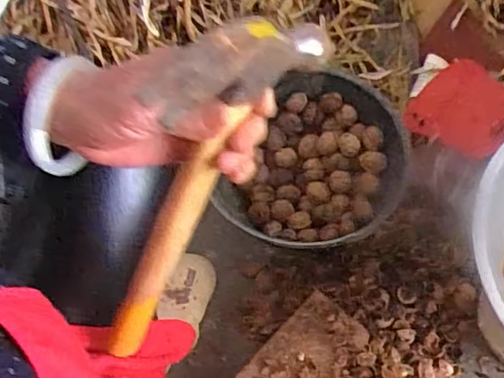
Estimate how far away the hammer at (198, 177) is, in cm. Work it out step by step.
Edge pixels: (321, 26), (108, 353)
True size parallel to the image plane ~ 29.3 cm
Size in the image = sqrt((321 - 108)**2 + (353 - 26)**2) = 390 px
Focal length ~ 560 px
Distance from the camera = focal length * true size / size in the image = 560 * 29.3 / 390 = 42.1 cm
